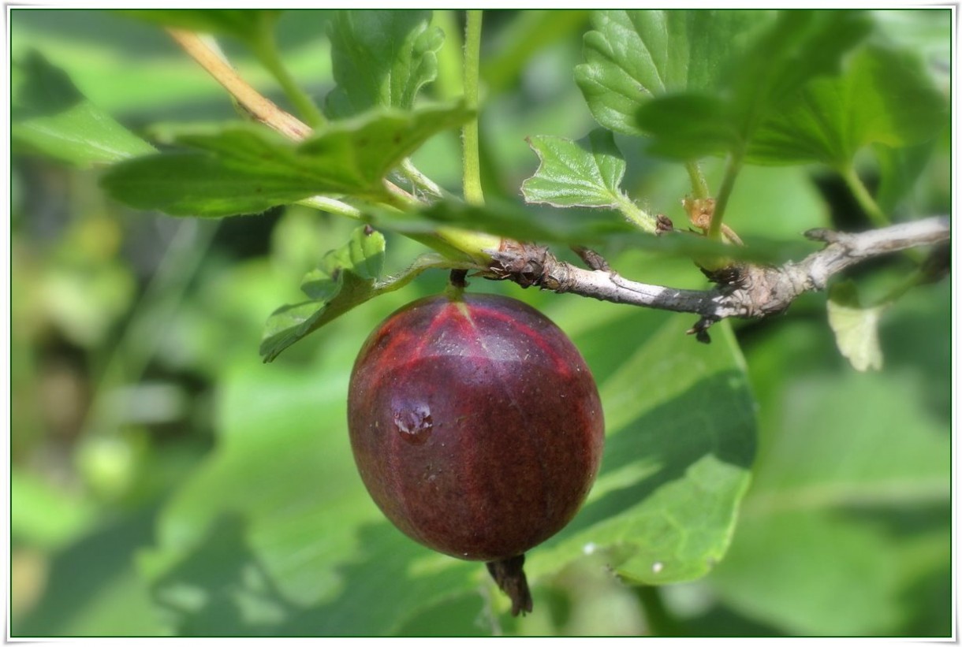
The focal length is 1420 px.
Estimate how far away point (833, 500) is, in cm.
20.4
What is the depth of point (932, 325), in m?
0.216
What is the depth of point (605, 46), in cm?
11.7
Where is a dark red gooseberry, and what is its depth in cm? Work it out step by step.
Location: (475, 427)
Endpoints: (420, 300), (527, 606)
Size in pixels = √((527 - 420)² + (606 - 300)²) = 324 px
True size ≈ 2.5 cm
Depth = focal length · true size / size in pixels = 1420 · 2.5 / 324 = 11.0 cm
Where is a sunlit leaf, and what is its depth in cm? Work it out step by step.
Location: (276, 165)
Endpoints: (112, 193), (467, 118)
Size in pixels = √((467 - 112)² + (193 - 118)²) = 363 px
True size ≈ 2.5 cm
Depth = focal length · true size / size in pixels = 1420 · 2.5 / 363 = 9.8 cm
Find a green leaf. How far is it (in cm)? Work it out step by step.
Location: (348, 554)
Endpoints: (145, 554), (751, 424)
Size in pixels = √((751 - 145)² + (554 - 424)²) = 620 px
True size ≈ 6.9 cm
Depth = focal length · true size / size in pixels = 1420 · 6.9 / 620 = 15.8 cm
